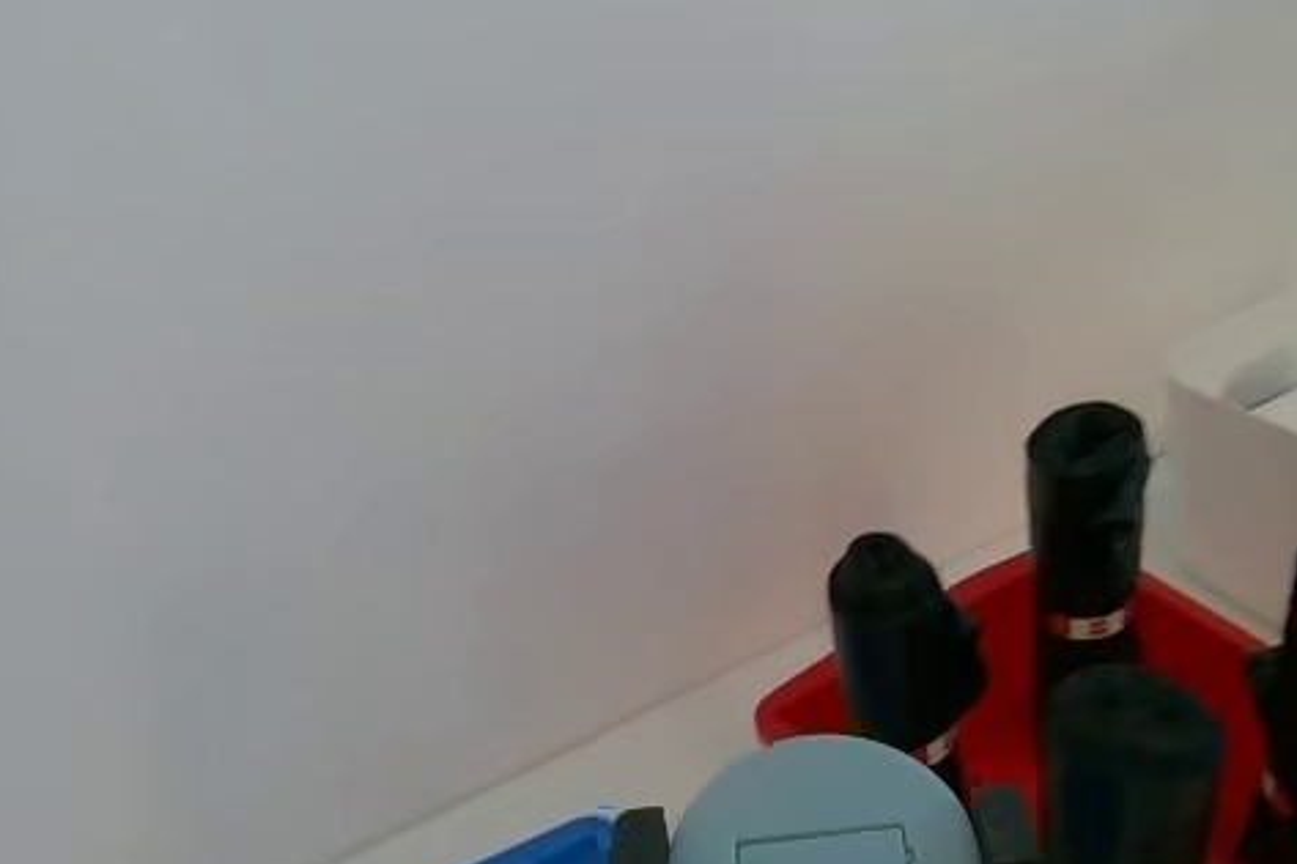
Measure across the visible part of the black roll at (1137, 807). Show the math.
Real size ≈ 4.1 cm
Endpoints: (1045, 795), (1211, 818)
Apparent size = √((1211 - 1045)² + (818 - 795)²) = 168 px
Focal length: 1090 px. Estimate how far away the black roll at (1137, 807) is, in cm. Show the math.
Distance = focal length · real size / apparent size = 1090 · 4.1 / 168 = 26.6 cm
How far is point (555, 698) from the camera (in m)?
0.492
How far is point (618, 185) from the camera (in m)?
0.413
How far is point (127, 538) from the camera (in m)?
0.370
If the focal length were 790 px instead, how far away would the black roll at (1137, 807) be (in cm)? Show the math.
Distance = focal length · real size / apparent size = 790 · 4.1 / 168 = 19.3 cm
